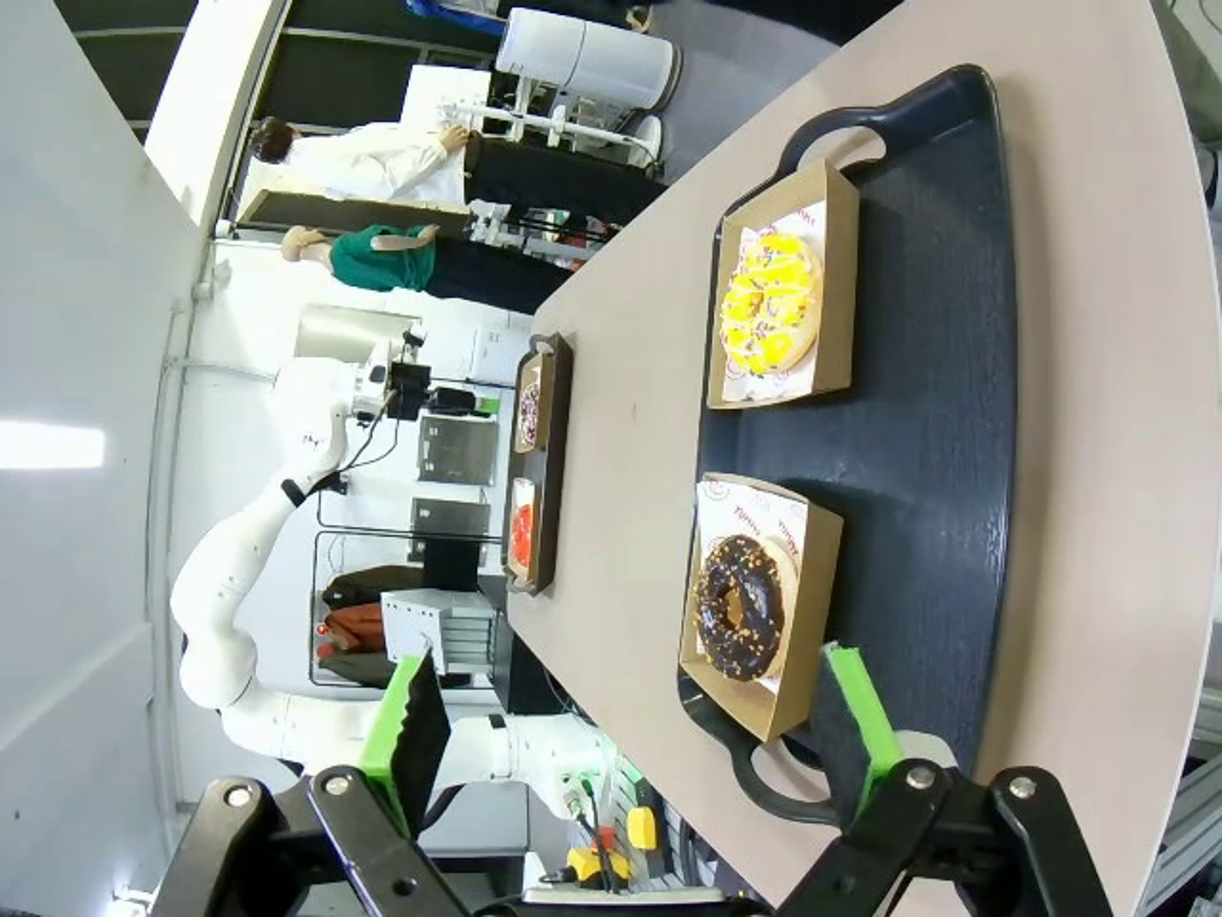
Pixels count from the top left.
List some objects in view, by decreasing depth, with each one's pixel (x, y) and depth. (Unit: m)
white cylindrical container: [602, 62], 2.616 m
brown cardboard box: [522, 490], 1.066 m
black plastic tray: [543, 465], 1.044 m
brown cardboard box: [539, 369], 1.006 m
chocolate frosted donut: [739, 595], 0.427 m
yellow frosted donut: [770, 310], 0.419 m
brown cardboard box: [764, 713], 0.390 m
brown cardboard box: [818, 180], 0.376 m
black plastic tray: [915, 459], 0.333 m

